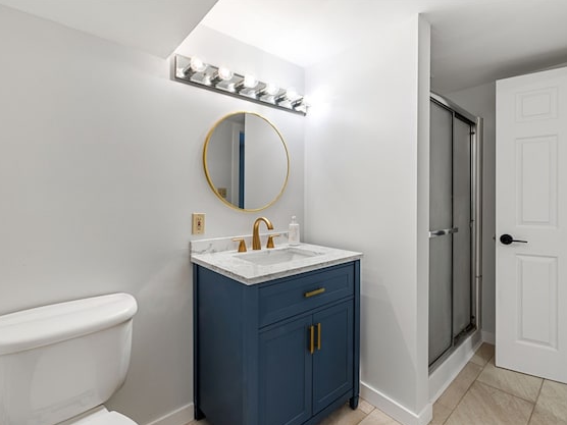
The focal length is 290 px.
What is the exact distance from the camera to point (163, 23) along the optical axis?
49.7 inches

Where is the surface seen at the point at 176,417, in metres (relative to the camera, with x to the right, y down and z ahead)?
(-0.58, 1.12, 1.61)

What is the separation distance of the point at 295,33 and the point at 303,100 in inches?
17.6

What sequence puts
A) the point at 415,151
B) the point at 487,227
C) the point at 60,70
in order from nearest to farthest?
the point at 60,70
the point at 415,151
the point at 487,227

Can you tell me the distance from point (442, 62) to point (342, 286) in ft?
5.95

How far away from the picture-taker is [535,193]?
2009 mm

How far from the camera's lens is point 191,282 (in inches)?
66.4

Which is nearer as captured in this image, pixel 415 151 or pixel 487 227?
pixel 415 151

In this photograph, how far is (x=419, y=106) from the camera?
156 centimetres

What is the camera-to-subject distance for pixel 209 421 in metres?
1.57

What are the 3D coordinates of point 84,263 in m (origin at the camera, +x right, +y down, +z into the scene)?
(-0.90, 0.23, 1.36)

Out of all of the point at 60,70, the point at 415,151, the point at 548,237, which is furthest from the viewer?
the point at 548,237

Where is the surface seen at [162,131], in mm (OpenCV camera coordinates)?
(-636, -426, 1573)

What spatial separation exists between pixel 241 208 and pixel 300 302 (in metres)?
0.74

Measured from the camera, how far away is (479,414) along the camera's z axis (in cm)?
164

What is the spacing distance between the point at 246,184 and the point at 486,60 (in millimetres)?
1962

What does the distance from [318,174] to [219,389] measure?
146 centimetres

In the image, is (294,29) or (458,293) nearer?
(294,29)

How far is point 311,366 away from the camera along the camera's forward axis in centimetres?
147

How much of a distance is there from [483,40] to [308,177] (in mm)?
1417

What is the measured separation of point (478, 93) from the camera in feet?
8.38

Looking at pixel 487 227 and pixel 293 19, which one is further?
pixel 487 227

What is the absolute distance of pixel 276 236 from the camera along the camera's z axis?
204 cm
